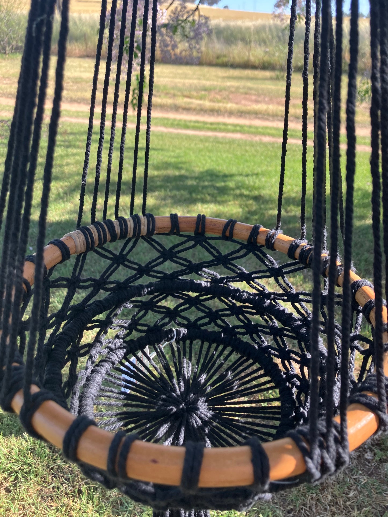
> width of the wrapped black cord on ring at pixel <192, 467>? In centimetres, please. Return JSON.
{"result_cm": 1.3}
> Need depth of the wrapped black cord on ring at pixel <192, 467> from the camera. In centimetres, please. Return JSON.
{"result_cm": 45.7}
